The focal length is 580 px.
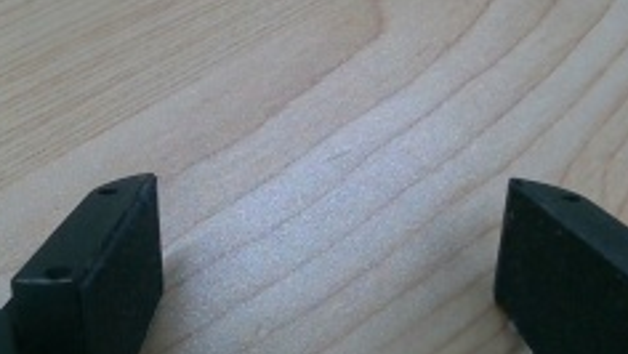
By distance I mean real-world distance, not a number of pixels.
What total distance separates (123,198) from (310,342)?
1.64 inches

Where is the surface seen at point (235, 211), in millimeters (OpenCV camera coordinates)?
(-16, 7, 112)

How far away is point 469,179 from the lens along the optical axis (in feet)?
0.39

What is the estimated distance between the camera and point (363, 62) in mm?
134

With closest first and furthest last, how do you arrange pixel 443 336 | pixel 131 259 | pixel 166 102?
1. pixel 131 259
2. pixel 443 336
3. pixel 166 102

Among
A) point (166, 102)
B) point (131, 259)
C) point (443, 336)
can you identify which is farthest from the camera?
point (166, 102)

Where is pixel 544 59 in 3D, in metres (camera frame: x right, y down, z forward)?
(0.053, -0.027, 0.138)

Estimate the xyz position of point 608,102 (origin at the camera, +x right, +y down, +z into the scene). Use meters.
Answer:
(0.065, -0.016, 0.132)

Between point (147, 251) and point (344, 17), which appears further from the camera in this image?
point (344, 17)

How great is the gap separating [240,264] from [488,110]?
6.4cm

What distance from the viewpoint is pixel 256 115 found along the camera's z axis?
0.408 feet

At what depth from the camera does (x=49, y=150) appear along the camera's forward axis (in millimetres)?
117

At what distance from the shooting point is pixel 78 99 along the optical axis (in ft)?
0.41

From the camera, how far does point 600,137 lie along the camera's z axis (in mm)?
127

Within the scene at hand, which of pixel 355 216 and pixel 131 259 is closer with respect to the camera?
pixel 131 259

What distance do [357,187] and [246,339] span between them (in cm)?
3.7

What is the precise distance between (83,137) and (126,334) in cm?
5.8

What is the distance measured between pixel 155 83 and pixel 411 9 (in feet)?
0.21

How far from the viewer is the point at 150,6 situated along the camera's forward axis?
5.49 inches

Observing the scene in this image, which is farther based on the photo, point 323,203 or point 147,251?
point 323,203

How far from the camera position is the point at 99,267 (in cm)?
6.6

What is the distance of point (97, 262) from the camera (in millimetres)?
66
